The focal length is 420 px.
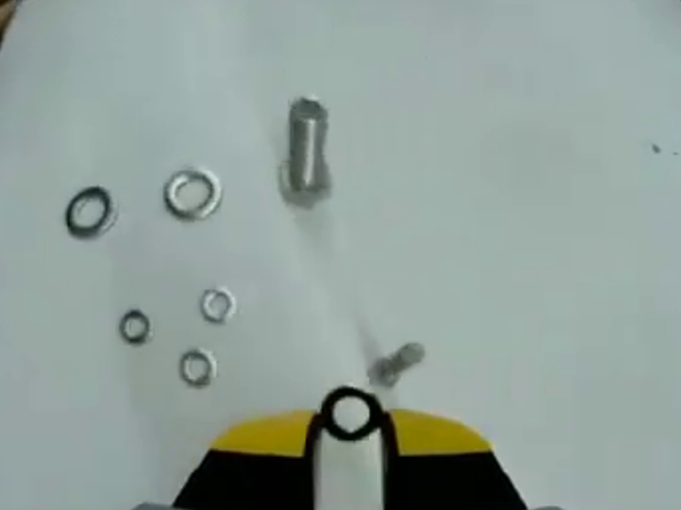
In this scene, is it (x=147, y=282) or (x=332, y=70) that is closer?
(x=147, y=282)

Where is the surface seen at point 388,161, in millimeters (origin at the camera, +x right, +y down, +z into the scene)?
(31, -59, 264)

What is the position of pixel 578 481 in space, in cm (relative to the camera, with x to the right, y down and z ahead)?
(13.8, 13.4, 19.1)

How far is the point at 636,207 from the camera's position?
0.277m

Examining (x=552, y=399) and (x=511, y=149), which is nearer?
(x=552, y=399)

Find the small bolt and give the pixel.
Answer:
(398,364)

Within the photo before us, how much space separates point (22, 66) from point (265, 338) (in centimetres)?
33.3

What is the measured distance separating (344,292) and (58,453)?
0.599 ft

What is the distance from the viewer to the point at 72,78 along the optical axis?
0.888 ft

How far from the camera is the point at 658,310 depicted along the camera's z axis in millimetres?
241

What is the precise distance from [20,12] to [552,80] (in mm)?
562

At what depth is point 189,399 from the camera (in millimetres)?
193

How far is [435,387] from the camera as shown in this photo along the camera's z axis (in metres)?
0.209

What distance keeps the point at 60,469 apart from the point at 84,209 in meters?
0.156

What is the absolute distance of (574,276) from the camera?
24.5 cm

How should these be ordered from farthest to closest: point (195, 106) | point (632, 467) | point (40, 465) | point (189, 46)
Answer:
point (189, 46)
point (195, 106)
point (632, 467)
point (40, 465)

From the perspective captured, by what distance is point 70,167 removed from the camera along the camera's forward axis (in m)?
0.237

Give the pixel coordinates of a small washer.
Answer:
(350, 393)

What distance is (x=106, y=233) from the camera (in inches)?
8.77
